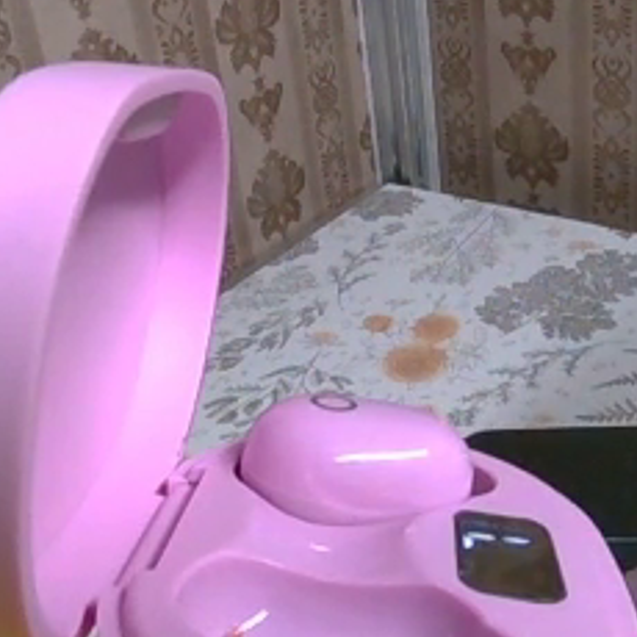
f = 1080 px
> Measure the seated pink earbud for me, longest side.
2.0 centimeters
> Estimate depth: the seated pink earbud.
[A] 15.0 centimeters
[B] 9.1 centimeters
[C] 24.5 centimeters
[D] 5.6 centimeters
B
